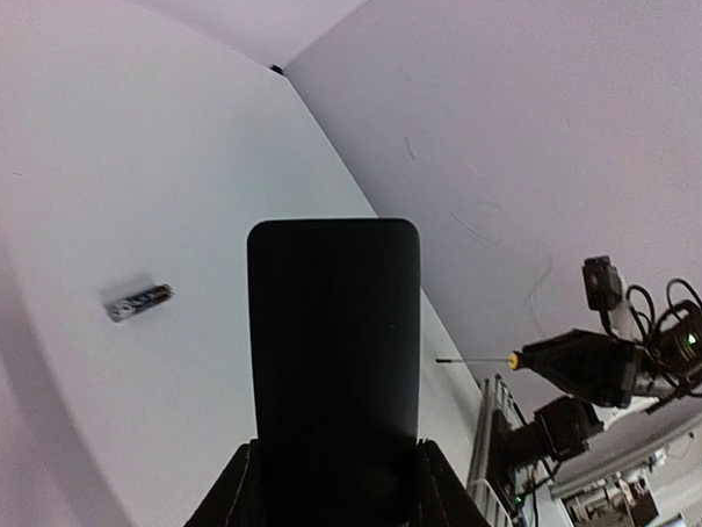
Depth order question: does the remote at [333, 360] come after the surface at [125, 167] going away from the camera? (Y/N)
N
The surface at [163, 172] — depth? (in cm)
27.3 centimeters
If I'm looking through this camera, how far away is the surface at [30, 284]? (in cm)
14.4 centimeters
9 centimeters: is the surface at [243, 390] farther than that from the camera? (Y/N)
Y
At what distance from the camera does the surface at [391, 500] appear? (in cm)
8.2 centimeters
